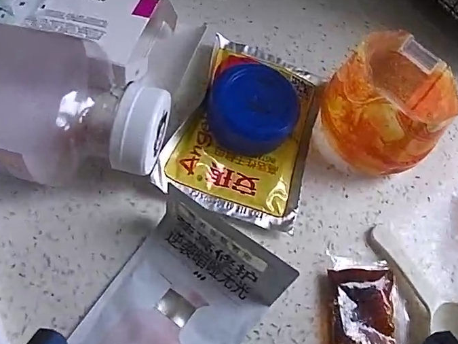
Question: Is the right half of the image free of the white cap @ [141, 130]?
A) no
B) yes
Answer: B

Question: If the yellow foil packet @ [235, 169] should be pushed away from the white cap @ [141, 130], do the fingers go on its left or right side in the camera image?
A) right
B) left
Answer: B

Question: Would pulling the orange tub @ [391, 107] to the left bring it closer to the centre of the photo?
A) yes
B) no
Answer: A

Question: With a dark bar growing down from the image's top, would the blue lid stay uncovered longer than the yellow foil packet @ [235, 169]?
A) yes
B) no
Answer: B

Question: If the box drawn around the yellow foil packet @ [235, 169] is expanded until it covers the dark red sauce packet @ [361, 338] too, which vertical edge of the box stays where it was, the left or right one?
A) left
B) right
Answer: A

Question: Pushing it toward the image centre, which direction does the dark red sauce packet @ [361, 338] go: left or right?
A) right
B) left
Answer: B

